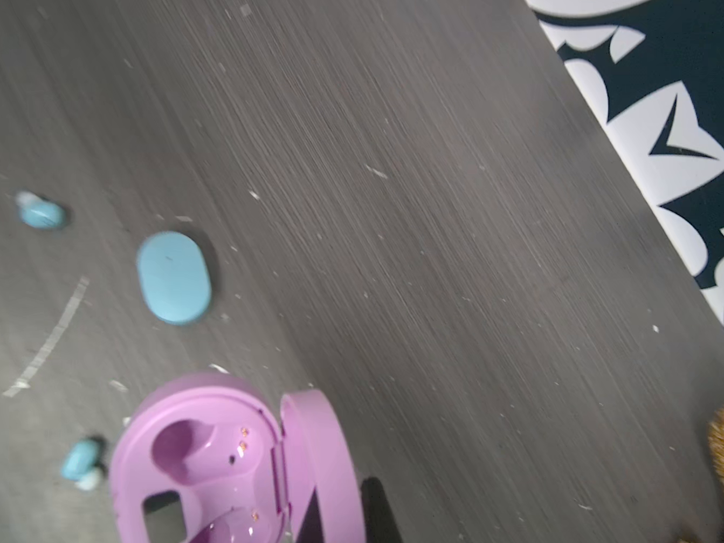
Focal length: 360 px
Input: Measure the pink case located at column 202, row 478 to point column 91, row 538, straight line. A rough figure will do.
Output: 18 cm
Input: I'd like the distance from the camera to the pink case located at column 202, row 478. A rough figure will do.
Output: 9 cm
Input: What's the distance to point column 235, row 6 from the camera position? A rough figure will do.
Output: 33 cm
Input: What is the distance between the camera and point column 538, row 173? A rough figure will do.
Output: 41 cm
